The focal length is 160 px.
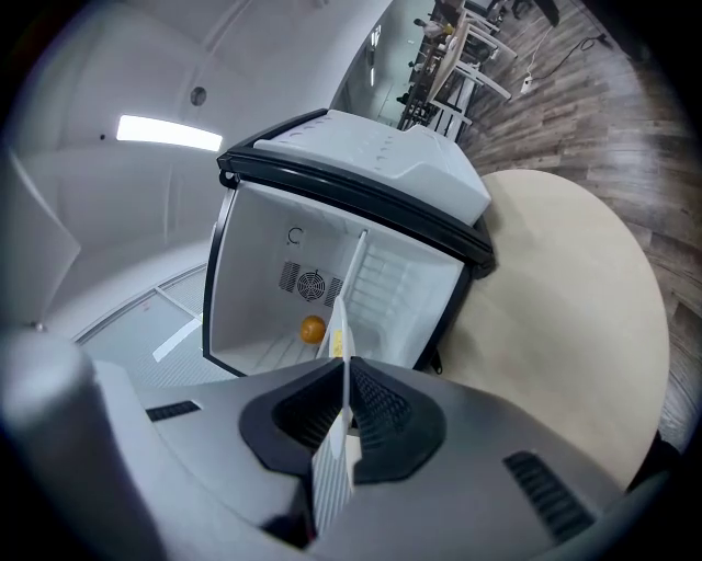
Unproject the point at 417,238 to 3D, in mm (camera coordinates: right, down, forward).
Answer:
(103, -63, 245)

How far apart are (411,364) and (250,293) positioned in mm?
458

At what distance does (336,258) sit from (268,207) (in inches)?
8.69

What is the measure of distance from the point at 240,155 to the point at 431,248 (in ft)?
1.068

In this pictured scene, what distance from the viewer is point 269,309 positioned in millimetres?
493

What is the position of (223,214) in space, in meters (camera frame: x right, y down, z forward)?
(-0.230, -0.116, 0.243)

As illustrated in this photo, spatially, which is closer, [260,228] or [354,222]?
[354,222]

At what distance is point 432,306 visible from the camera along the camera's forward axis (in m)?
0.292

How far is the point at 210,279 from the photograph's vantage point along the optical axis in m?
0.269

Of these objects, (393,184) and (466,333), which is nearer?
(393,184)

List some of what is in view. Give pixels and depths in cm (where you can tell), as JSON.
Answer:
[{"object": "fridge", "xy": [330, 263], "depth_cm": 47.0}, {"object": "plate", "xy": [347, 380]}]

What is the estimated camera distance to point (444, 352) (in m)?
0.274

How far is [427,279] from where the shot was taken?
339 millimetres

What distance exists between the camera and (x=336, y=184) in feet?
0.672

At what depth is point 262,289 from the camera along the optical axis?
0.482 m

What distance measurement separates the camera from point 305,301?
1.603 feet

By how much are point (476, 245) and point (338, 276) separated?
0.350 m

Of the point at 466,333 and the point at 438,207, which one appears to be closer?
the point at 438,207
